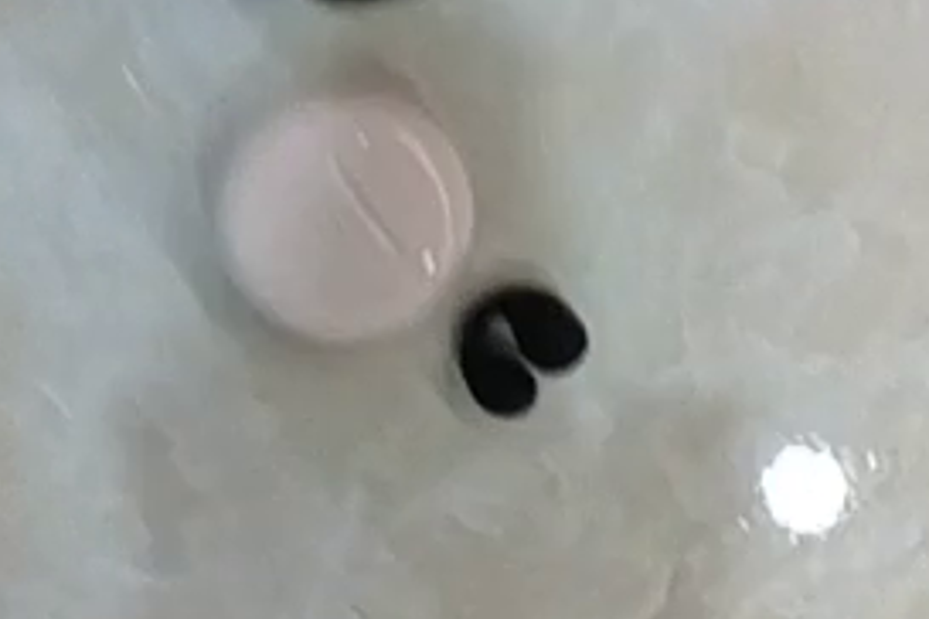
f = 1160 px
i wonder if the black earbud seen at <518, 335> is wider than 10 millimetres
yes
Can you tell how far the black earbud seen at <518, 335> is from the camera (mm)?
229
